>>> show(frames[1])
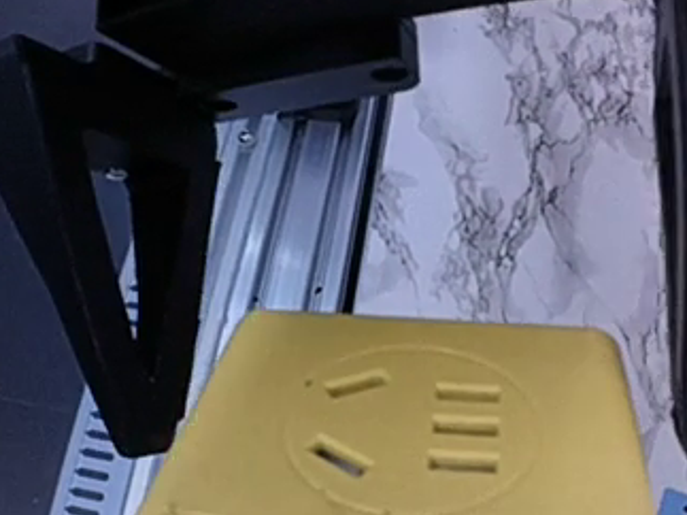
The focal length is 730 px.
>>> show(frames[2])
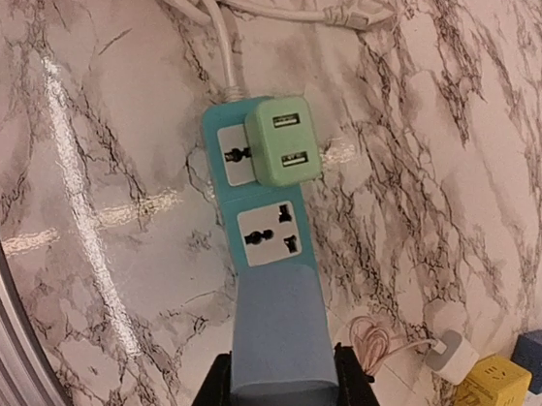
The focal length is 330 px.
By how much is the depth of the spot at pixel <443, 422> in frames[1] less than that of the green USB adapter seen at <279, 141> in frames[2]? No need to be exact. 62 millimeters
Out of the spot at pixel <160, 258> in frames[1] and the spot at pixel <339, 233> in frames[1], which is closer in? the spot at pixel <160, 258> in frames[1]
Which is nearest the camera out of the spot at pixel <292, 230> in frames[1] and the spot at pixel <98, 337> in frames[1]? the spot at pixel <98, 337> in frames[1]
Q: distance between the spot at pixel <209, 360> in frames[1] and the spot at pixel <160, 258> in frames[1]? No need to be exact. 243 millimeters
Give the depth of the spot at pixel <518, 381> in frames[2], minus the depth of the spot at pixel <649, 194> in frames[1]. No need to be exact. -197 millimeters
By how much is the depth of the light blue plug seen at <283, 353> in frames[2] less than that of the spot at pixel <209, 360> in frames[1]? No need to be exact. 308 millimeters
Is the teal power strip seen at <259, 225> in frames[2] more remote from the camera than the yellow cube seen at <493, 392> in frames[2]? no
